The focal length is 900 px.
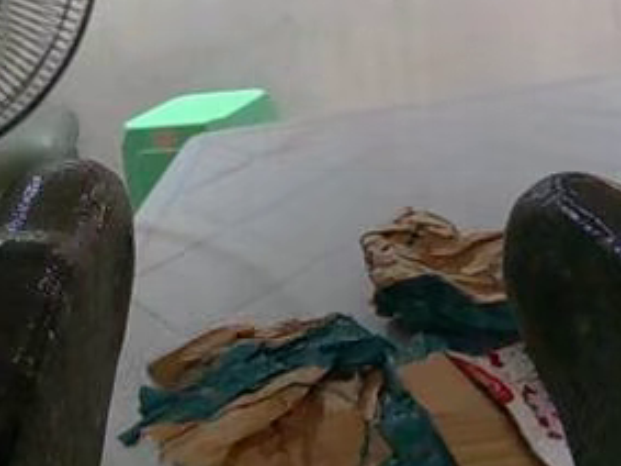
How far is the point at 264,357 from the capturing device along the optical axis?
1.333 ft

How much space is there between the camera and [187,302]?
557 mm

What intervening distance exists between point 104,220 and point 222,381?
1.017 ft

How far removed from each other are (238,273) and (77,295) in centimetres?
51.0

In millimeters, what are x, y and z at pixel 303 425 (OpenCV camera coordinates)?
(-3, 78, 377)

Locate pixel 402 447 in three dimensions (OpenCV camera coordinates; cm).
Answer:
(3.5, 8.2, 35.5)

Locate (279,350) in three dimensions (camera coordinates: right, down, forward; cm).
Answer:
(-1.5, 5.3, 41.2)

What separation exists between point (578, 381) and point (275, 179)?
68.1 centimetres

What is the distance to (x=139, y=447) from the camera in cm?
41.3

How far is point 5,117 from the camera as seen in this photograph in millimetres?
826

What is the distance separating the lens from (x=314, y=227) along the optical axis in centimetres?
63.9

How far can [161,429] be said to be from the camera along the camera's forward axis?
1.236ft

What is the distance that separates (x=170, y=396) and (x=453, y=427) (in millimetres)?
121

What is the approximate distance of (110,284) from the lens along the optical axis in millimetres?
88

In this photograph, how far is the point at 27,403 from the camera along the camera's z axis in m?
0.062

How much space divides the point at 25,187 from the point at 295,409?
1.000 feet

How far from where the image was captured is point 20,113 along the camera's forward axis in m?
0.822
